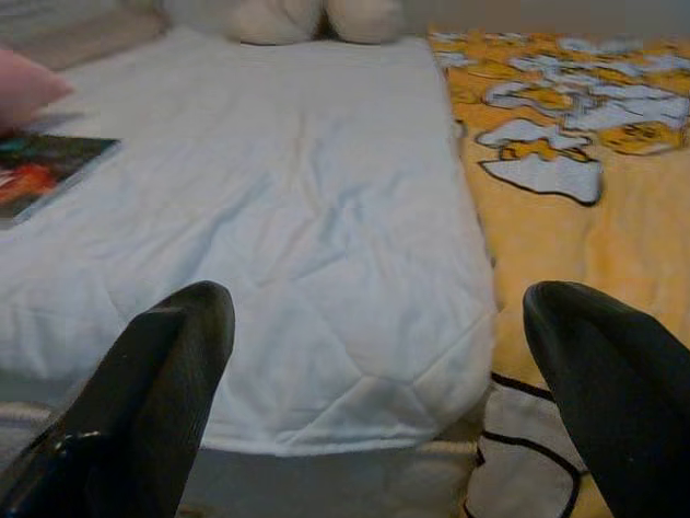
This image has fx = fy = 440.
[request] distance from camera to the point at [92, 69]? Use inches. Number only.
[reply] 35.8
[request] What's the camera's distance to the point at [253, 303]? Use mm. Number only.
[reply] 359
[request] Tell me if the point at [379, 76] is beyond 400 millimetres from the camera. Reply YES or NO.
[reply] YES
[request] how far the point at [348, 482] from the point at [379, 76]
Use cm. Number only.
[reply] 73.3
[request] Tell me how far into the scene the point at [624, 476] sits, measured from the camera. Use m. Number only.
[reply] 0.071
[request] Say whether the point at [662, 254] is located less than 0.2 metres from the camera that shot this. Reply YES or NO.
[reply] NO
